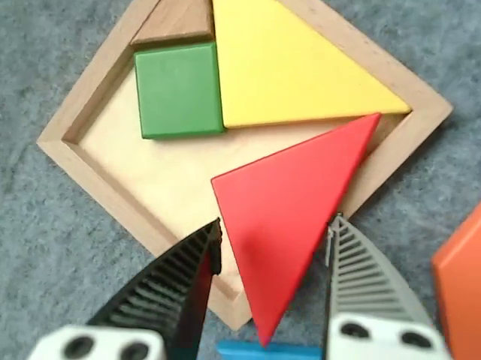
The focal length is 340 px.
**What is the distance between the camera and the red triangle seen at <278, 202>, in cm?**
12.6 cm, roughly.

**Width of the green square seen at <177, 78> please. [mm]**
Probably around 34 mm.

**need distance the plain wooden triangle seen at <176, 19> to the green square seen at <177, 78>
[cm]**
My estimate is 2.3 cm.

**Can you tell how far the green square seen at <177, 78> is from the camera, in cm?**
It's 13.6 cm away.

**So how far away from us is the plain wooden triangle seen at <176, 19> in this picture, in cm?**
The plain wooden triangle seen at <176, 19> sits about 13.5 cm away.

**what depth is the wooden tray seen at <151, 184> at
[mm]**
Somewhere near 151 mm.

